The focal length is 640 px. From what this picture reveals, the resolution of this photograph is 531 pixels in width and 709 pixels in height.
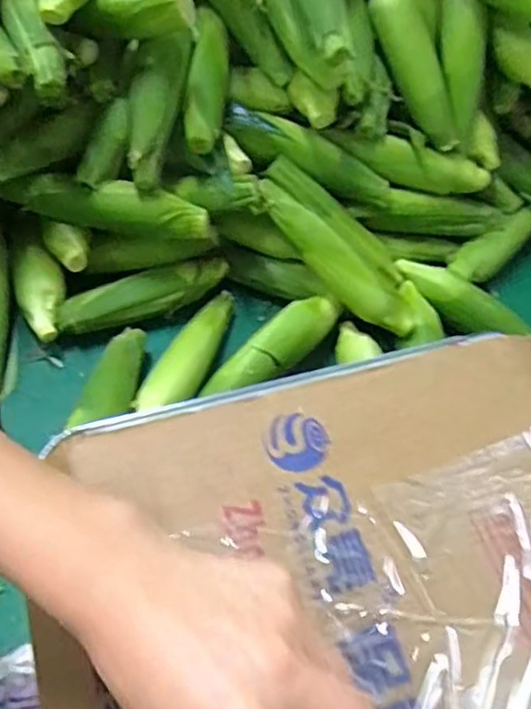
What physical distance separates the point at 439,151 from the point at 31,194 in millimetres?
495

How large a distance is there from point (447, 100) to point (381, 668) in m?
0.697

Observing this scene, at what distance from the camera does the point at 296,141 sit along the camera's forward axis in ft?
2.496

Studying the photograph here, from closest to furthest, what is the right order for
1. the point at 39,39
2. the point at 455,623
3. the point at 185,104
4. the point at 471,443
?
1. the point at 455,623
2. the point at 471,443
3. the point at 39,39
4. the point at 185,104

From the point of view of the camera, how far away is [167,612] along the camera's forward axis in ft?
0.830

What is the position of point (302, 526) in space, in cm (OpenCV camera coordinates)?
(2.2, 10.3, 38.4)

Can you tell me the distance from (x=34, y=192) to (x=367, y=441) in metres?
0.522

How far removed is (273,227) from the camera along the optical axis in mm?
758

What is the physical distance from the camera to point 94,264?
2.589 ft

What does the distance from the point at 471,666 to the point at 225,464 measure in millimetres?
179

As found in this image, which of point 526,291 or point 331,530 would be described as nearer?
point 331,530

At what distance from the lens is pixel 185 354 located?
0.729 meters

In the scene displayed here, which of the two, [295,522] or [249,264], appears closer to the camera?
[295,522]

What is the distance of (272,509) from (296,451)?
4.2cm

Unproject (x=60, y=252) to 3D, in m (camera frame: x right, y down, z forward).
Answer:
(-0.238, -0.118, 0.742)

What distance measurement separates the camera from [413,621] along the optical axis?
14.08 inches

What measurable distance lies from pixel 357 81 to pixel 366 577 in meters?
0.592

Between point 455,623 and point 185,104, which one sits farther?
point 185,104

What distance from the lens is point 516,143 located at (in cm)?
89.2

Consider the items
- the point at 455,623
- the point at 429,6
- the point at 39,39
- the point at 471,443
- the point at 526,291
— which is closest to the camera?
the point at 455,623

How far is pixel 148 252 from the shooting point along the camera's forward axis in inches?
30.35

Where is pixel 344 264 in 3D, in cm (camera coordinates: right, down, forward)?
(9.0, -10.2, 72.4)

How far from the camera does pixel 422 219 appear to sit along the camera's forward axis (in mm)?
825
